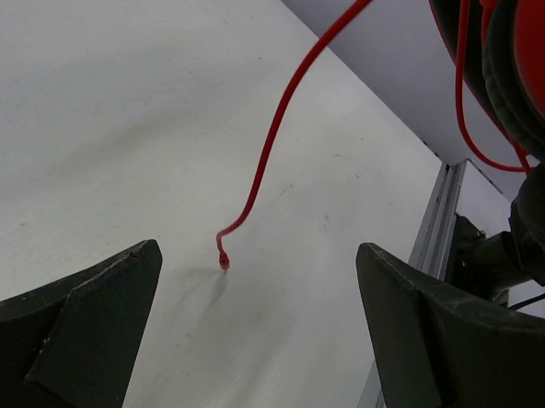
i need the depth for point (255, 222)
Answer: 31.6 centimeters
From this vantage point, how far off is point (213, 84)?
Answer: 38.9 centimeters
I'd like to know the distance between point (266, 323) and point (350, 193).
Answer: 20.4 centimeters
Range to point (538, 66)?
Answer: 9.6 centimeters
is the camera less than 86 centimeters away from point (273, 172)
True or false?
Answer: true
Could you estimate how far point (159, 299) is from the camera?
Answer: 23.6 centimeters
